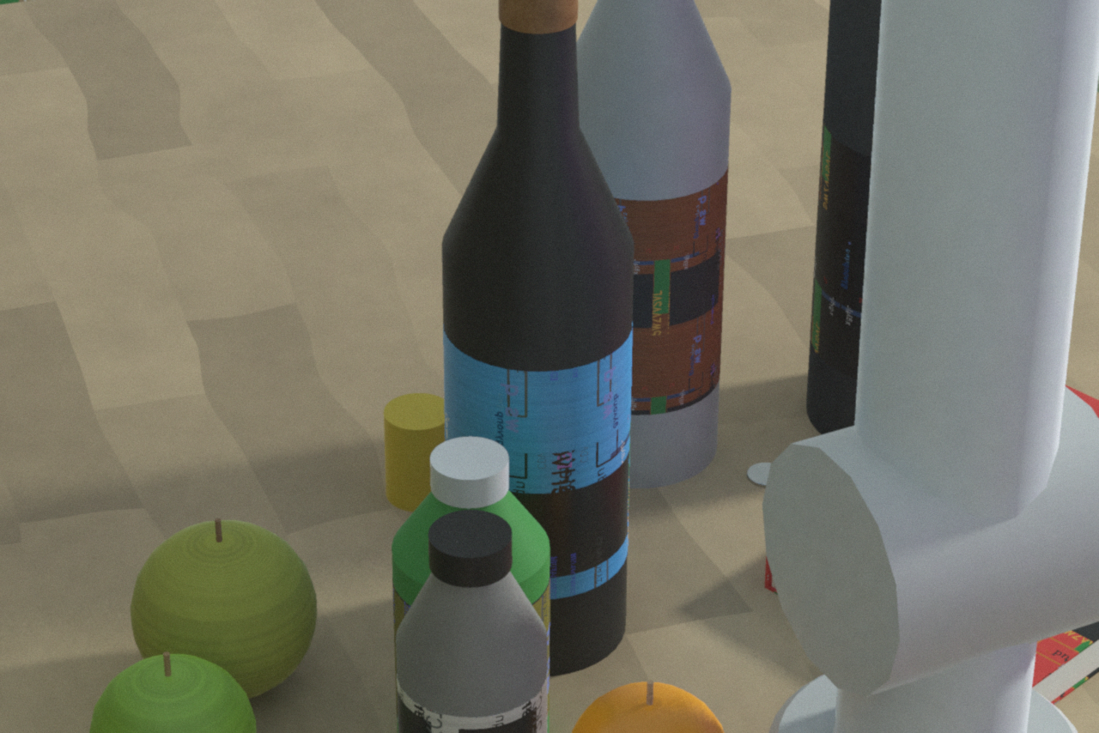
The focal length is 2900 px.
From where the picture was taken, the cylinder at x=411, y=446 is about 130 centimetres away.
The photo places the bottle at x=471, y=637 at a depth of 104 centimetres.
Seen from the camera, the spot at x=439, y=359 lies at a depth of 143 centimetres.
